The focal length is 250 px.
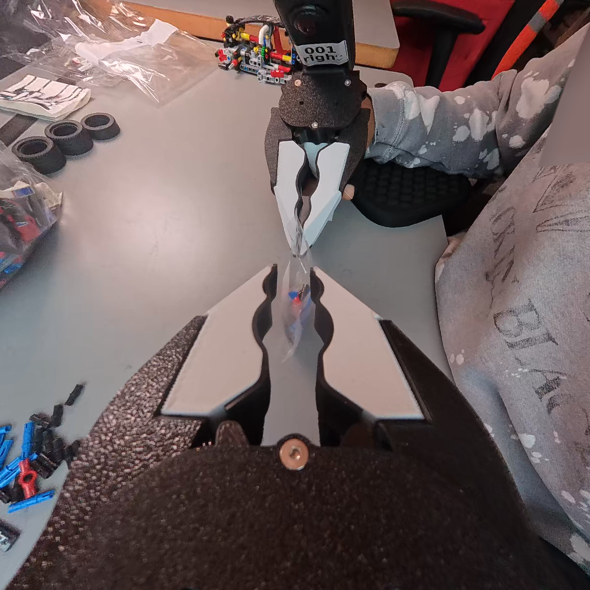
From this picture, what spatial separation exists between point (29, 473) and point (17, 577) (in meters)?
0.203

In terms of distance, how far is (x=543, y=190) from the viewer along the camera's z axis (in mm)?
204

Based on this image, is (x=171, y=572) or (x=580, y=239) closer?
(x=171, y=572)

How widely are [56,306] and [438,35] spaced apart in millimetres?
1017

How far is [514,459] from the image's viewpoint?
20.4 centimetres

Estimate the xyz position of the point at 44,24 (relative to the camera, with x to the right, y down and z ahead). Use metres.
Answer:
(-0.386, -0.417, 0.382)

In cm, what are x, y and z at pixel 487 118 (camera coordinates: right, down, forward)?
(23.7, -21.8, 30.6)

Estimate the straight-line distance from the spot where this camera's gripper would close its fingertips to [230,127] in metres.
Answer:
0.352

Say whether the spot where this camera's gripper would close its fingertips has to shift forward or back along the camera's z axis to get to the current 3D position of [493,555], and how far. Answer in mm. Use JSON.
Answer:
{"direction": "back", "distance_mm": 113}

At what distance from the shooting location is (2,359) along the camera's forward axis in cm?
20.7

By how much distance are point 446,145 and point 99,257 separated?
429 mm

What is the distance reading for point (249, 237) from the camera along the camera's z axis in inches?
11.46

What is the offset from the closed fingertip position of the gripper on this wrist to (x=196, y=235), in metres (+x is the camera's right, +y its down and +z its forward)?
(-0.114, -0.054, 0.133)

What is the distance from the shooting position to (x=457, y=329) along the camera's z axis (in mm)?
234

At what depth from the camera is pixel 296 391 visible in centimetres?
21.8

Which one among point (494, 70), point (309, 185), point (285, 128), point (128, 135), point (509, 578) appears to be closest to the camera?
point (509, 578)

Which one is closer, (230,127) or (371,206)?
(371,206)

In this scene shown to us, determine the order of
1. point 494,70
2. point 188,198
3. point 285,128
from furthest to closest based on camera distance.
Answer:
point 494,70 → point 188,198 → point 285,128

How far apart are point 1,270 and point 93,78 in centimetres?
36.1

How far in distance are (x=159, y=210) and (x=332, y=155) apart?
0.213 metres

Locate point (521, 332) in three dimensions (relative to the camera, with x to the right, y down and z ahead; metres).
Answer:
(0.166, 0.028, 0.182)

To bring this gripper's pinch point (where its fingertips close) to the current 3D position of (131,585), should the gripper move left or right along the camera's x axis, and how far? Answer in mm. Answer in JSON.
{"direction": "left", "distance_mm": 24}

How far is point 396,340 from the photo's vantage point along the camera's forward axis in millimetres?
86

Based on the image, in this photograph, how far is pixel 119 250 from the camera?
0.267 meters

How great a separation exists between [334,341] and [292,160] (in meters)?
0.192

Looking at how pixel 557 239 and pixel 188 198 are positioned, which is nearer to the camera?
pixel 557 239

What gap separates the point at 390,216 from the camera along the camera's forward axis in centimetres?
30.6
